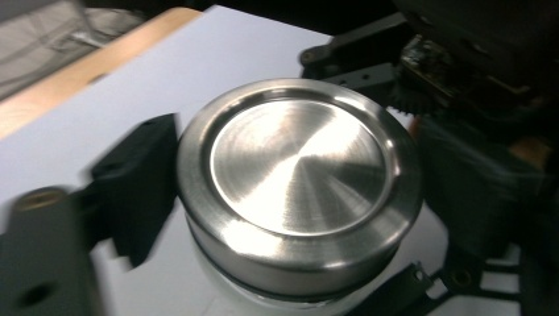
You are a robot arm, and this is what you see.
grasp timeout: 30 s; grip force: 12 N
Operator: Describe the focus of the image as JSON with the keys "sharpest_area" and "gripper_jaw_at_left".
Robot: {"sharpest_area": "round metal top", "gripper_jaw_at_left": "blurry"}
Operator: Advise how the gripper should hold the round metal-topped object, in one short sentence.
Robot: Close the jaws evenly on opposite sides of the rim, firmly enough that the smooth metal doesn't slip.
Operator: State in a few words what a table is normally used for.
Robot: Supporting objects or work
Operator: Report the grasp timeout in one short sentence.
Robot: The grasp timeout is 30 seconds.
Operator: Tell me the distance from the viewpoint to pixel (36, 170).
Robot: ~286 millimeters
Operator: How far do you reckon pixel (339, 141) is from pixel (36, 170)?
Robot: ~332 millimeters
